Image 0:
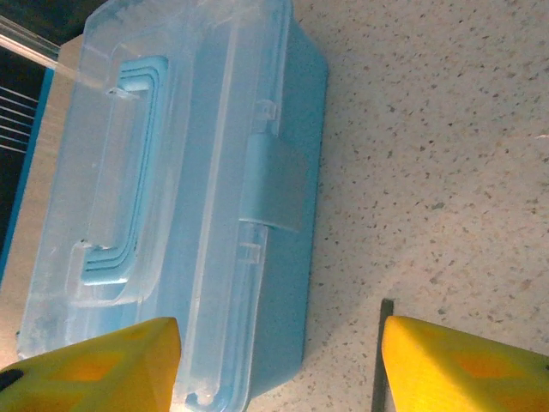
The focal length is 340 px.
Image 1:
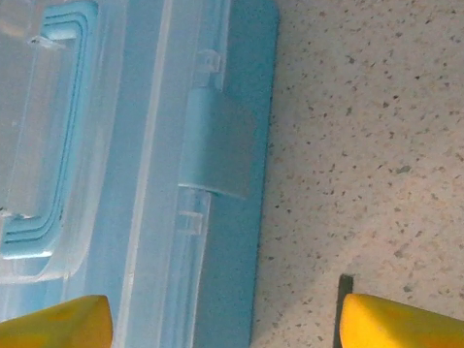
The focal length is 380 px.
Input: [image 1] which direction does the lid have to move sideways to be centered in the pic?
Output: Right
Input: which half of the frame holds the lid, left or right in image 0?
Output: Left
